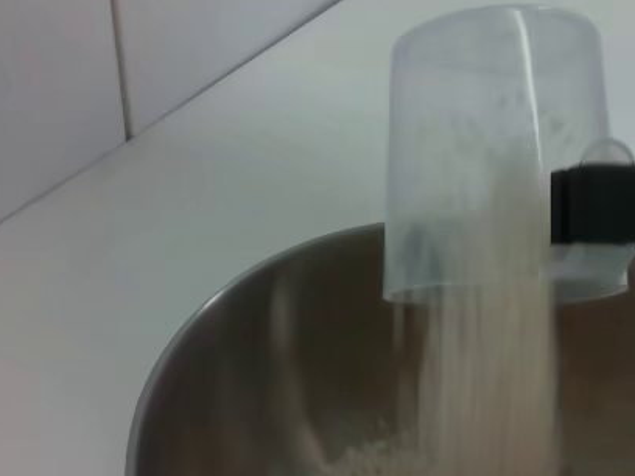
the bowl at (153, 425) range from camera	0.285 meters
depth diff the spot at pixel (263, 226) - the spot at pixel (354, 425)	0.125 meters
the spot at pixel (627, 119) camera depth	0.593 meters
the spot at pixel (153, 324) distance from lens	0.437 meters
